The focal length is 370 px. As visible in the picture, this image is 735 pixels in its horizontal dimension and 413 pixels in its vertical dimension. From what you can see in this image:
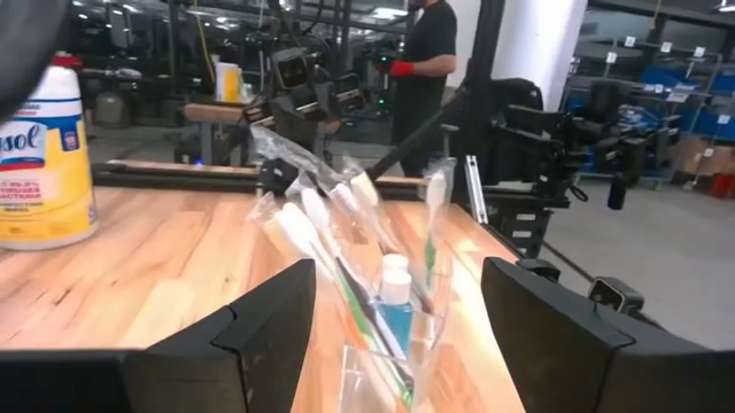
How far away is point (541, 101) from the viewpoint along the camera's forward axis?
2.480 metres

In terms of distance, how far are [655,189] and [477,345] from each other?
5.816 metres

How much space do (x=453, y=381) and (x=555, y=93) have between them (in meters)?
4.813

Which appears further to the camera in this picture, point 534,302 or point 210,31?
point 210,31

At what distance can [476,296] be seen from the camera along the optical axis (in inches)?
18.21

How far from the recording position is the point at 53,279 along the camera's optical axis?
0.403 metres

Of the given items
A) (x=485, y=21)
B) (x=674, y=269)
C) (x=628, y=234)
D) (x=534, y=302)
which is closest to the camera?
(x=534, y=302)

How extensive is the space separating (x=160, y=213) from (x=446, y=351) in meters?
0.492

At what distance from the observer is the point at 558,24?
13.596 feet

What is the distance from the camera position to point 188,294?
405 mm

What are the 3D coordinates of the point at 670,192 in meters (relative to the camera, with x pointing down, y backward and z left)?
(-0.235, -4.838, -3.951)

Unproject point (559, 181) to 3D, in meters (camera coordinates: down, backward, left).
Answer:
(-0.064, -0.838, -0.430)

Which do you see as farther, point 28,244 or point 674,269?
point 674,269

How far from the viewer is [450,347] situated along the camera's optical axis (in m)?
0.369

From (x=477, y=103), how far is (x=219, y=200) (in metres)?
0.528

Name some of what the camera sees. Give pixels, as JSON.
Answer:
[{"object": "station", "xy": [380, 287]}]

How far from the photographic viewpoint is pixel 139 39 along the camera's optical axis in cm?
389.8

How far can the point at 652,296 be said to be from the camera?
7.429ft
